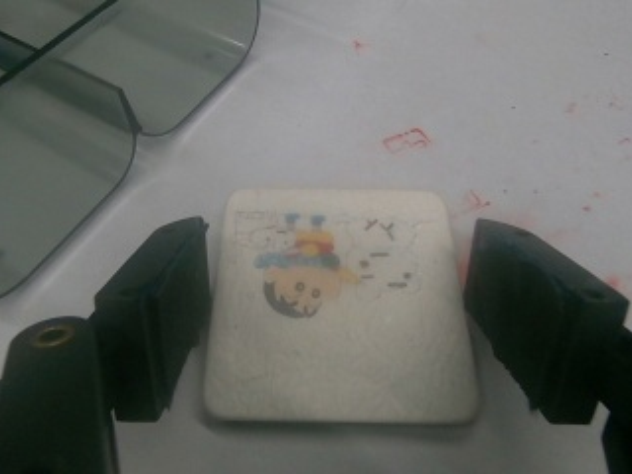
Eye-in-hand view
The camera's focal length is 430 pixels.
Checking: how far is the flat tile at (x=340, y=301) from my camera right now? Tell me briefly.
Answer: Approximately 9.9 cm.
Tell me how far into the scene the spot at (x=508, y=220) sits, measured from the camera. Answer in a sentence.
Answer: The camera is 11.8 cm from the spot at (x=508, y=220).
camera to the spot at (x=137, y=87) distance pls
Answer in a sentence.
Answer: It's roughly 13.8 cm from the lens.
